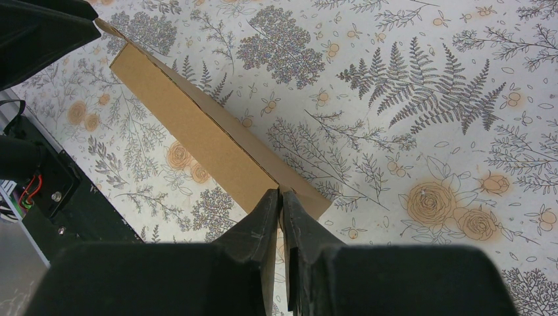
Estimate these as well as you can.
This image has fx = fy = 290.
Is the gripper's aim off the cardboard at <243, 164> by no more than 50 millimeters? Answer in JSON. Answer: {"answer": true}
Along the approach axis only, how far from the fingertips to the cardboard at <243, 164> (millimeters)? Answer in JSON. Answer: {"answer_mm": 33}
